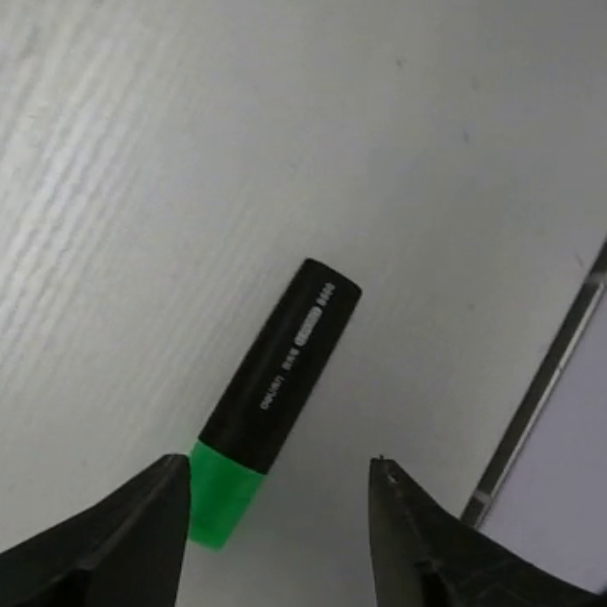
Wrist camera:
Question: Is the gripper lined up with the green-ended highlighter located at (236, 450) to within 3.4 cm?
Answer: no

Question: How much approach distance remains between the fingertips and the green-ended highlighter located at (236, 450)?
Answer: 4.8 cm

